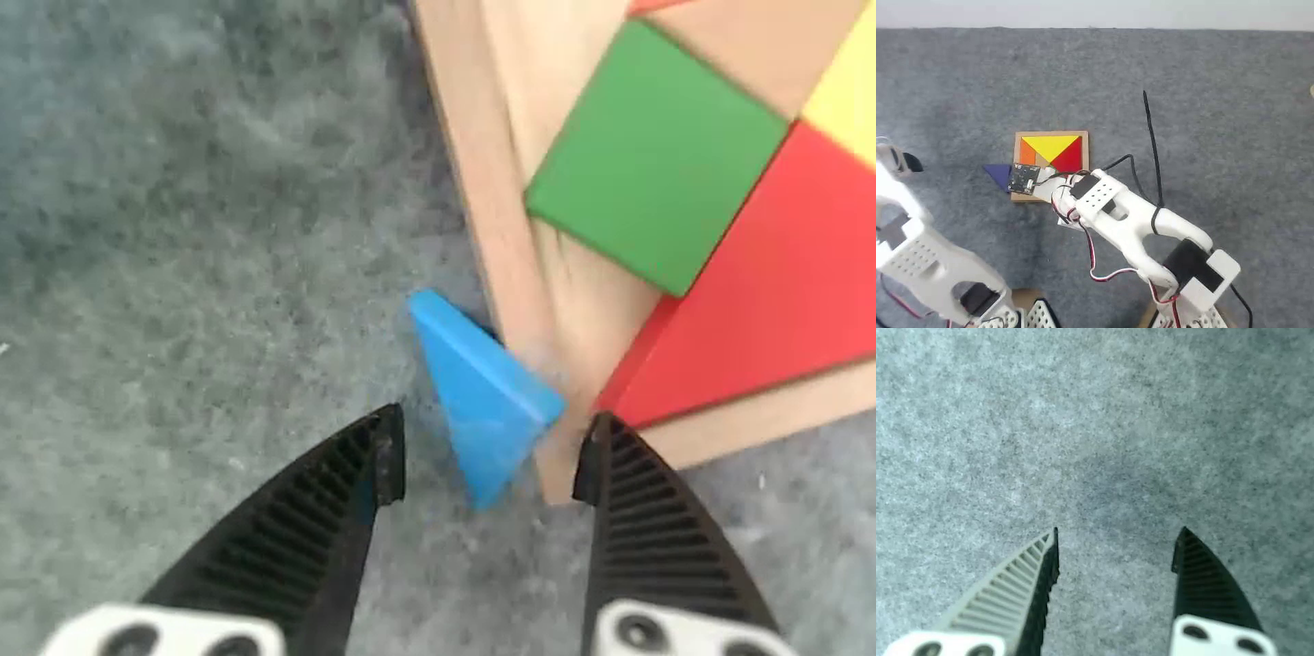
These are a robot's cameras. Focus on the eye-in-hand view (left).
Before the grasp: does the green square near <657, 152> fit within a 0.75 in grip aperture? Nope
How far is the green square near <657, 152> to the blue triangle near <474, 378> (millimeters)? 55 mm
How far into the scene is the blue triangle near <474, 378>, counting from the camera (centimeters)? 12.3 cm
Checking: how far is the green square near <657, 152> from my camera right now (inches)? 4.6 in
